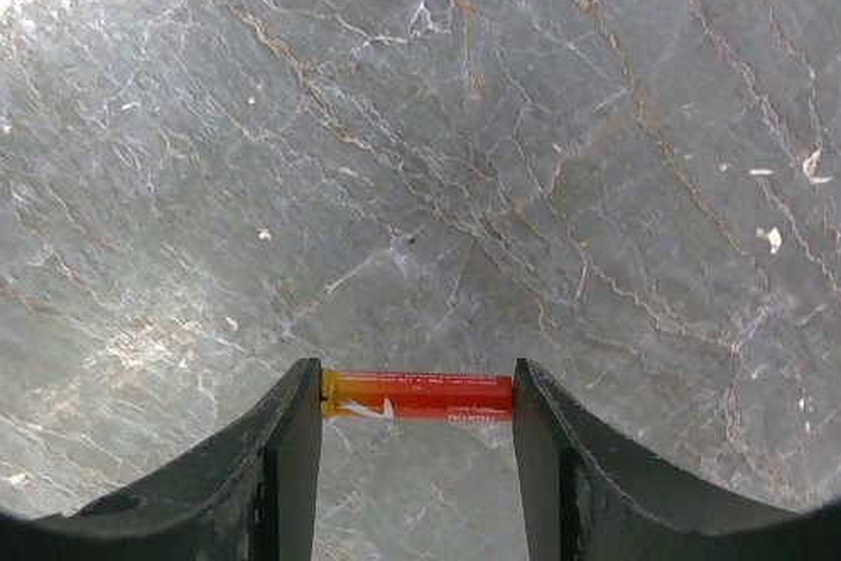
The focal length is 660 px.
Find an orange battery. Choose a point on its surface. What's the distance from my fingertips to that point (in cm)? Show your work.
Where the fingertips would meet: at (417, 372), depth ≈ 14.9 cm
Orange battery: at (433, 396), depth ≈ 15.3 cm
Ahead = object depth − fingertip depth = 15.3 − 14.9 = 0.4 cm
Right of the fingertips ≈ 0.4 cm
Down from the fingertips ≈ 0.6 cm
Straight-line distance = √(ahead² + right² + down²) = √(0.4² + 0.4² + 0.6²) = 0.8 cm
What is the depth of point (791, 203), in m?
0.204
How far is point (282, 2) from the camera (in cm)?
15.7
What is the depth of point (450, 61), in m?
0.170
